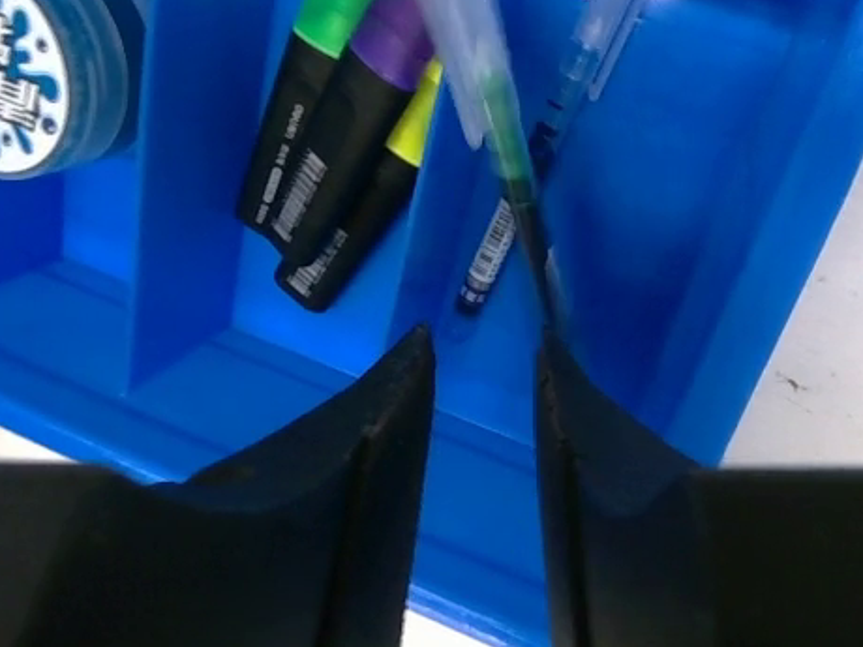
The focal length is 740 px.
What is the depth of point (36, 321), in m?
0.264
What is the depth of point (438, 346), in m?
0.273
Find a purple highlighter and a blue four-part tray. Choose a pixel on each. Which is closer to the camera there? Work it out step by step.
Purple highlighter: at (378, 72), depth ≈ 21.2 cm
Blue four-part tray: at (104, 314), depth ≈ 28.0 cm
Depths: 21.2 < 28.0
Closer to the camera: purple highlighter
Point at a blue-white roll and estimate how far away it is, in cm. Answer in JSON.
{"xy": [29, 29], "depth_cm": 18.9}
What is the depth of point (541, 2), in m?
0.223
